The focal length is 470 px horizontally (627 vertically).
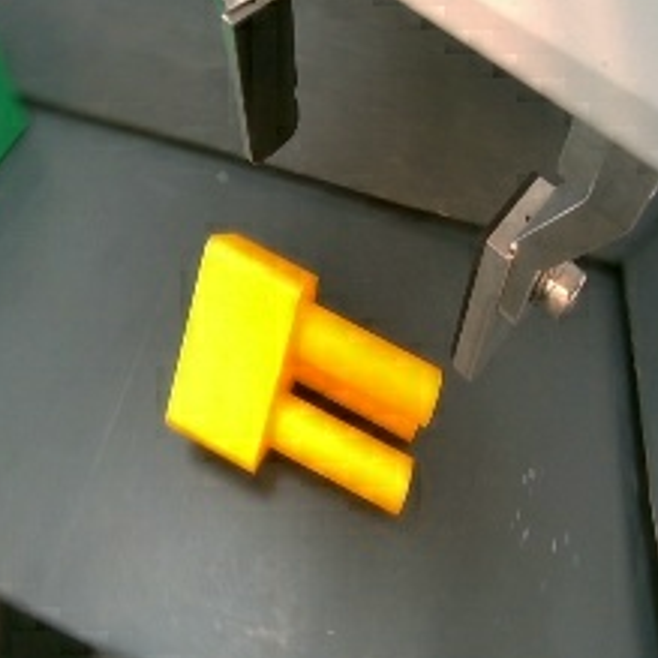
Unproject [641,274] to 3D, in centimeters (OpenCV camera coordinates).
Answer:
(17.5, -2.3, 25.6)

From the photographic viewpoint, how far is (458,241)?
280 millimetres

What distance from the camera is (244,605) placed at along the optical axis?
19.1cm

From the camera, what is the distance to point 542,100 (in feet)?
0.841

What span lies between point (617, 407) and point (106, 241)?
0.285m

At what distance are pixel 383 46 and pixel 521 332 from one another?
14.4 cm

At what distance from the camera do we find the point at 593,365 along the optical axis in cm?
24.8

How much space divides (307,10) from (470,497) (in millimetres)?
218

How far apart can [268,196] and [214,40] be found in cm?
7.7

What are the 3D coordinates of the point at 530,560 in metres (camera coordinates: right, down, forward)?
(0.088, 0.076, 0.204)

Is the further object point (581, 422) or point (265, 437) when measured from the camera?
point (581, 422)

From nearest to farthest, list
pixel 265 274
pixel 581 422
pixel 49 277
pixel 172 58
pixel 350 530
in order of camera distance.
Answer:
pixel 265 274, pixel 350 530, pixel 581 422, pixel 49 277, pixel 172 58

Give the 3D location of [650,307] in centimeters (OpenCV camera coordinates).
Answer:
(17.1, -0.8, 24.4)

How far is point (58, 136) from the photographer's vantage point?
0.302 meters

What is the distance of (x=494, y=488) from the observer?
217mm

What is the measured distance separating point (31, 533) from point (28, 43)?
237 mm

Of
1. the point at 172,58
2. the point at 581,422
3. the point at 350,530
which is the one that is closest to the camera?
the point at 350,530

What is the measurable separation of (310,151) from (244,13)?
16.1 cm

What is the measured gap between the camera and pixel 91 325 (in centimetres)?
24.4

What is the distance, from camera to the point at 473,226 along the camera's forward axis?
0.279 m

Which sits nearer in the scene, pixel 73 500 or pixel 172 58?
pixel 73 500

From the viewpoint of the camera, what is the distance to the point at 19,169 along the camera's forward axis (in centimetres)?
28.8

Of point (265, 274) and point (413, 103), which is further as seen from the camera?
point (413, 103)
